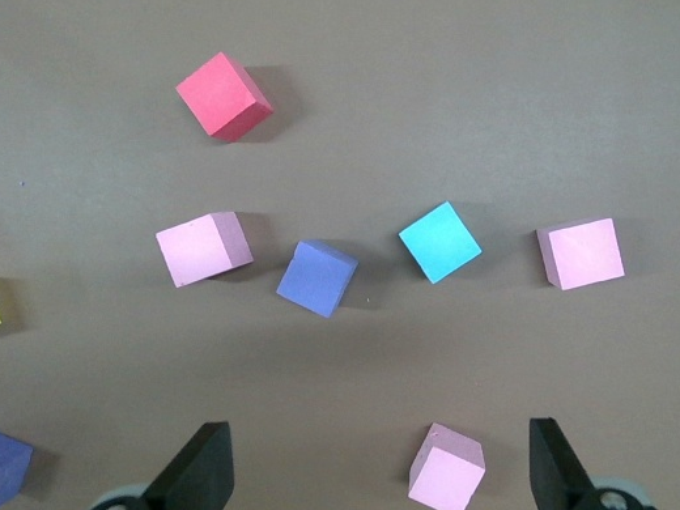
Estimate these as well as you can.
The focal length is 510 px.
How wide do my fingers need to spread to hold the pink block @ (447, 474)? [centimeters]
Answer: 7.0 centimetres or so.
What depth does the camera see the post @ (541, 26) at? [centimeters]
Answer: I don't see the post anywhere in the frame.
